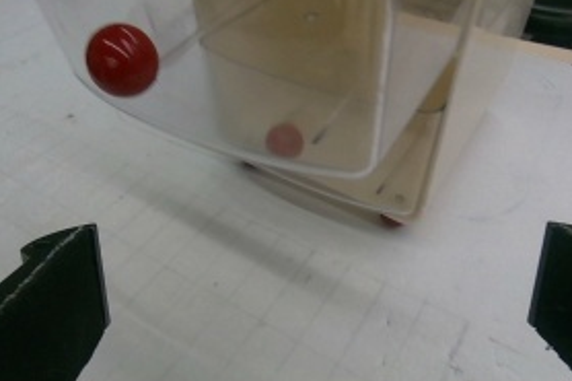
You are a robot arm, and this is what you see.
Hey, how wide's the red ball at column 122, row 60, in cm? 1.6 cm
